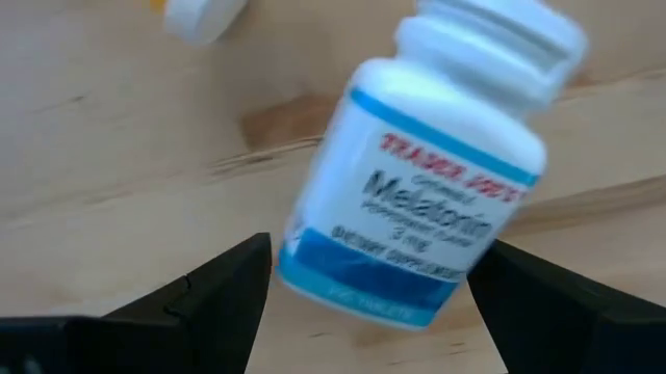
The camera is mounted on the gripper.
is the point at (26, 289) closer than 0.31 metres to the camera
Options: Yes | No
Yes
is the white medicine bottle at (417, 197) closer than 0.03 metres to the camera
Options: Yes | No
No
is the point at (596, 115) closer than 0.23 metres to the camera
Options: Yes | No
Yes
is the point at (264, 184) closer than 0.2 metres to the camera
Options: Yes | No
Yes
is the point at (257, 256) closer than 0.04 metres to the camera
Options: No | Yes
No
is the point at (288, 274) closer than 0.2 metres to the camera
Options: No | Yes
Yes
